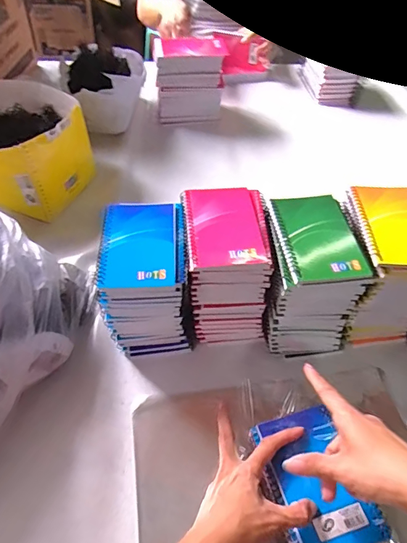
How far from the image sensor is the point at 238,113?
0.905 meters

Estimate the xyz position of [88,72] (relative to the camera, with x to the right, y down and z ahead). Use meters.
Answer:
(-0.227, -0.392, 0.806)

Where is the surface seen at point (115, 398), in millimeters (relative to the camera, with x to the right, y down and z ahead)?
(-107, 154, 496)

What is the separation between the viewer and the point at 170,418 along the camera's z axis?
0.486 metres

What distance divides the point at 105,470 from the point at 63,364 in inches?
5.48

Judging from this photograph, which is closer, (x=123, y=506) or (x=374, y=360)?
(x=123, y=506)

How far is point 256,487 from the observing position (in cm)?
36.9

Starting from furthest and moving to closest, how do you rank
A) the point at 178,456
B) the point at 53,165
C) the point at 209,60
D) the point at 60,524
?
1. the point at 209,60
2. the point at 53,165
3. the point at 178,456
4. the point at 60,524

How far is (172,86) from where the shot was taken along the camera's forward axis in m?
0.829

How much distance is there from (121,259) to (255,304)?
0.170 metres

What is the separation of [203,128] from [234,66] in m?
0.216

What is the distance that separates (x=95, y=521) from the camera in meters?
0.416

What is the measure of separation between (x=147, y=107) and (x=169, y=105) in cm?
9.4

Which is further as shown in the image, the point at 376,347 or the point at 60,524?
the point at 376,347

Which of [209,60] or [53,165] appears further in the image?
[209,60]

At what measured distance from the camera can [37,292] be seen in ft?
1.574

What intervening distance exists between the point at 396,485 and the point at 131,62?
0.858 meters

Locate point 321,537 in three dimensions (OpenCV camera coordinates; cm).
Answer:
(10.5, 23.7, 36.5)

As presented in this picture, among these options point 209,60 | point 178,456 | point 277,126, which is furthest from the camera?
point 277,126

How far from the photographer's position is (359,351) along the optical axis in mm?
558

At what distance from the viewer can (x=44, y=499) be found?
16.59 inches

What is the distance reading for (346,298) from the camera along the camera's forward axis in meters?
0.451

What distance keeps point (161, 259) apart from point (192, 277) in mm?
41
